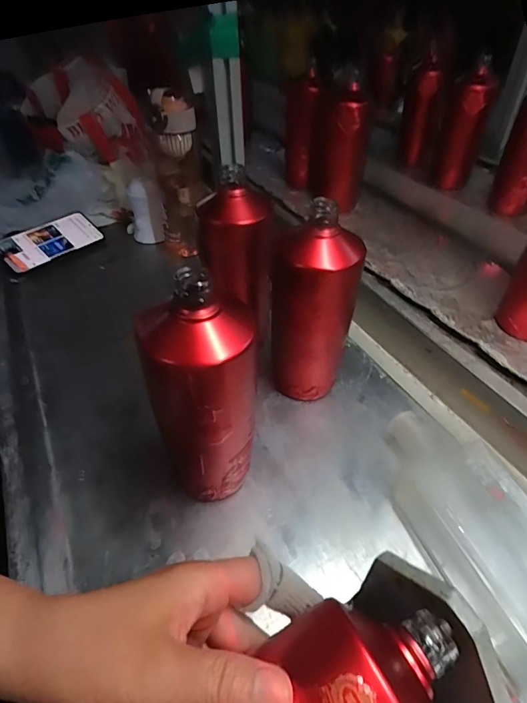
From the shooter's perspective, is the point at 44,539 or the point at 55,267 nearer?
the point at 44,539

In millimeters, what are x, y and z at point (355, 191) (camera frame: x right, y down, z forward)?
(185, -320, 816)

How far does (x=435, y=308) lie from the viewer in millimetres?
562

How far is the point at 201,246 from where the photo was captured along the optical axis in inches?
18.65

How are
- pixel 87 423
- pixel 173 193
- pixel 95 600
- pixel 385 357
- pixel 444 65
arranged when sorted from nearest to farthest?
1. pixel 95 600
2. pixel 87 423
3. pixel 385 357
4. pixel 173 193
5. pixel 444 65

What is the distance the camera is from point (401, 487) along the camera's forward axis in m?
0.36

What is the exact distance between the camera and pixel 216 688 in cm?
16.7

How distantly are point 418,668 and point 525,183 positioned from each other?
0.83 meters

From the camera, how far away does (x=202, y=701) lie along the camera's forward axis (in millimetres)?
165

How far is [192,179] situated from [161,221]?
0.11 m

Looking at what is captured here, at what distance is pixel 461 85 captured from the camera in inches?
32.07

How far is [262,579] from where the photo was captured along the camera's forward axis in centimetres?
22.6

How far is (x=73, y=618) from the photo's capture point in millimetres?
191

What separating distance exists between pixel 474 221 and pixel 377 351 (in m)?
0.43

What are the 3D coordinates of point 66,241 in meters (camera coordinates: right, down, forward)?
(-0.353, -0.198, 0.729)

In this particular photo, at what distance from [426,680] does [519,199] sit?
0.83m

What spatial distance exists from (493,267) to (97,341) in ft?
2.05

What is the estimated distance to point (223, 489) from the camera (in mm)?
367

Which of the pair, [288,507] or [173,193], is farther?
[173,193]

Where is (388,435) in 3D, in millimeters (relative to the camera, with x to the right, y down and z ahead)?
(134, 90, 436)

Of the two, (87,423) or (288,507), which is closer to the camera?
(288,507)

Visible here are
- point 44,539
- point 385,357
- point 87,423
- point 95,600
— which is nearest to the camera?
point 95,600

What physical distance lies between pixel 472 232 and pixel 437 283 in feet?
0.86
